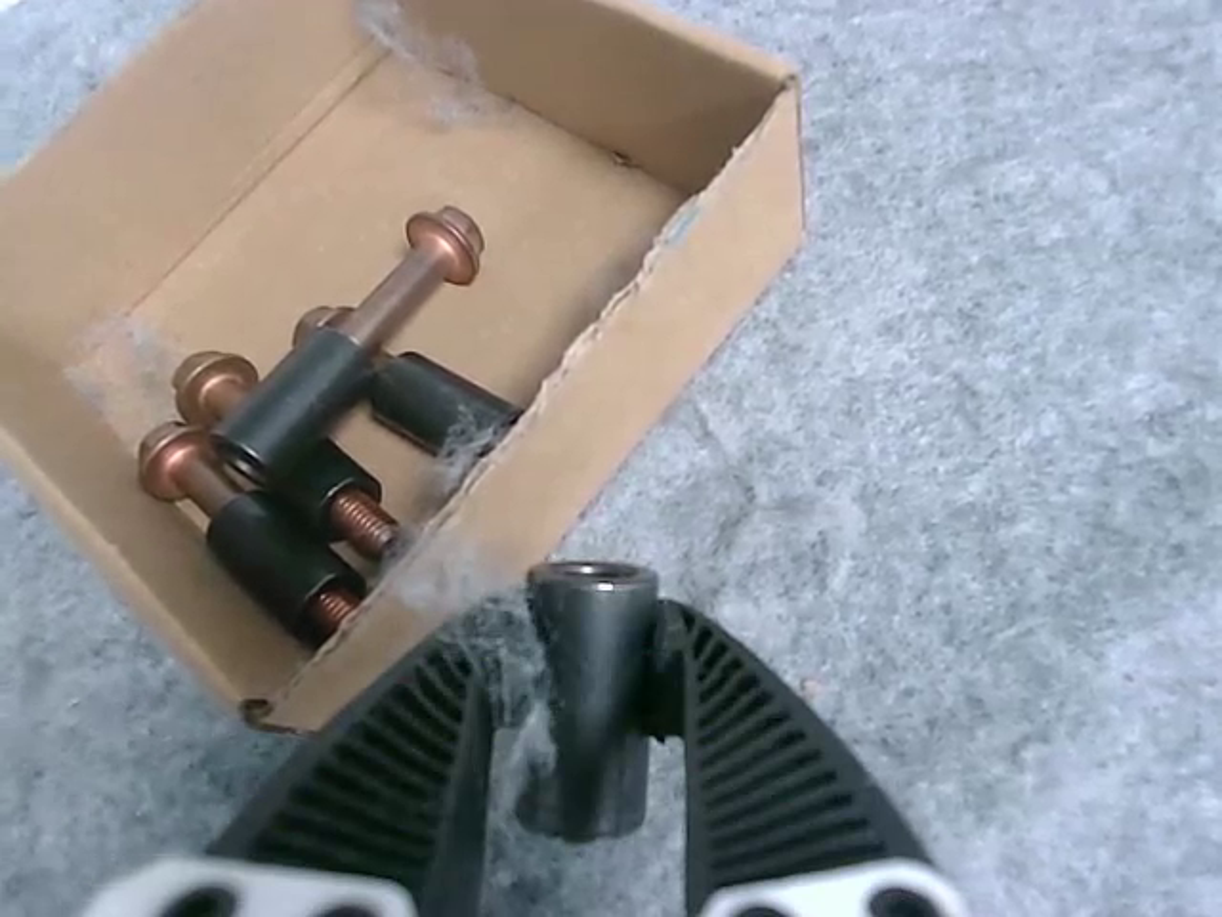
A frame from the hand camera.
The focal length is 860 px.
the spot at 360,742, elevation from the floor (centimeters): 8.5
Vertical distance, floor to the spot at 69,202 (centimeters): 3.8
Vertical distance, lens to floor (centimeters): 17.4
